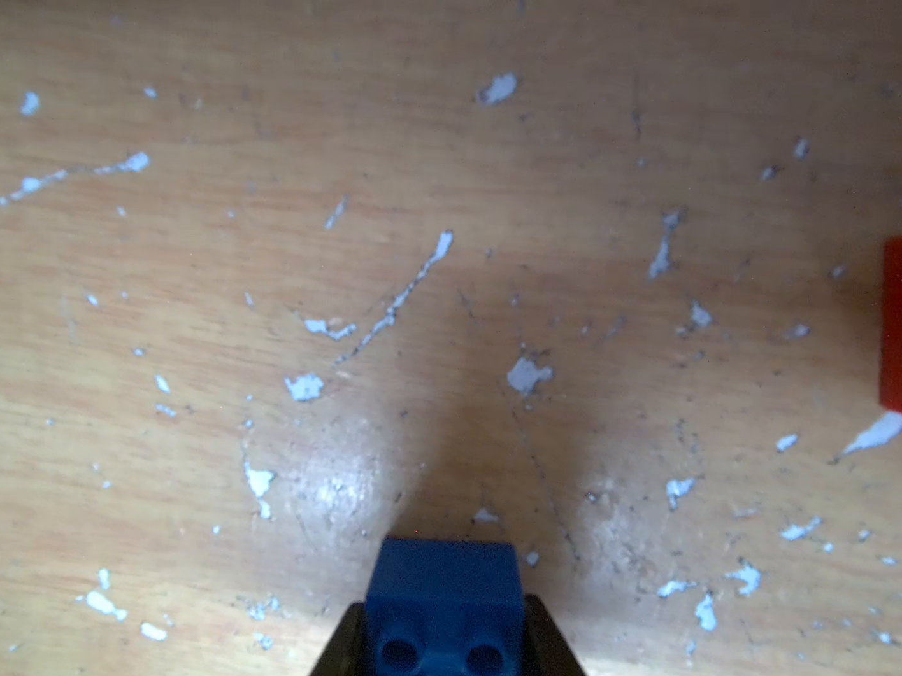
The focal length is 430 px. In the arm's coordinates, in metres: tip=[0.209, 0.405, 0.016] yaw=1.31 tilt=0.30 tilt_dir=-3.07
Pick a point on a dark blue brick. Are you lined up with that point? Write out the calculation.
Dark blue brick: at (445, 634)
Where the gripper would land: (433, 623)
Gap right in the image ≈ 0.003 m
Gap up in the image ≈ 0.007 m (measured parallel to the ground, though from here the point appears below the landing spot)
Image right, in the arm's axes = (cos(yaw), sin(yaw)) = (cos(1.31), sin(1.31)) = (0.258, 0.966)
Image up, in the arm's axes = (-sin(yaw), cos(yaw)) = (-0.966, 0.258)
Move = gap right * image right + gap up * image up = 0.003 * (0.258, 0.966) + 0.007 * (-0.966, 0.258) = (-0.006, 0.005) m
New position = tip + move = (0.209, 0.405) + (-0.006, 0.005) = (0.203, 0.410) m
Length of the move = sqrt((-0.006)^2 + 0.005^2) = 0.008 m
Lined up (within 0.02 m)? 0.008 < 0.02, so yes
